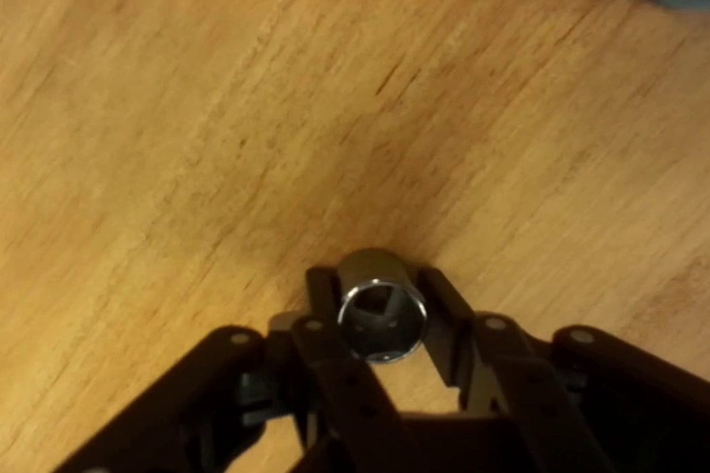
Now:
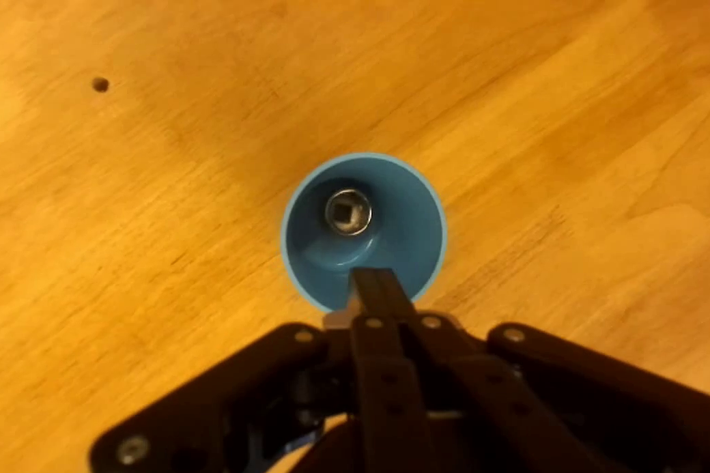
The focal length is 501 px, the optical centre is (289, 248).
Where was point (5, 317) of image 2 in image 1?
[97, 288]
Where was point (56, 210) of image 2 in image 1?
[113, 61]
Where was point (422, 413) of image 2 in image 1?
on the gripper
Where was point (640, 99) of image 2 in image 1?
out of view
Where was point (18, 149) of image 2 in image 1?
out of view
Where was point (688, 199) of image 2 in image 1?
out of view
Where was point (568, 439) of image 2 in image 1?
on the gripper
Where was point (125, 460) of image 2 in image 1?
on the gripper
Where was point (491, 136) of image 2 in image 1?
out of view
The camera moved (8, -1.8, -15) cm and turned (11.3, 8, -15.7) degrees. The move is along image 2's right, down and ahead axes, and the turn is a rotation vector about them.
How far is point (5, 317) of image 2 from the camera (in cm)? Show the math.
Same point in image 1: (97, 288)
Lens distortion: small
With the camera's turn undone = (97, 288) rotated by (-11.3, -8, 15.7) degrees = (-12, 326)
Shift in x = -12 − 5 = -17 px
Pixels from centre = -12 − 289 = -301 px
Depth = (focal length × move right − pixels from centre × move ahead) / shift = (501 × 8 − (-301) × (-15)) / (-17) = (4008 − 4515) / (-17) = -507 / (-17) = 29.8 cm
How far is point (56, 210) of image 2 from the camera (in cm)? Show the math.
Same point in image 1: (113, 61)
Lens distortion: small
With the camera's turn undone = (113, 61) rotated by (-11.3, -8, 15.7) degrees = (89, 111)
Shift in y = 111 − 210 = -99 px
Pixels from centre = 111 − 248 = -137 px
Depth = (focal length × move down − pixels from centre × move ahead) / shift = (501 × (-1.8) − (-137) × (-15)) / (-99) = (-901.8 − 2055) / (-99) = -2956.8 / (-99) = 29.9 cm
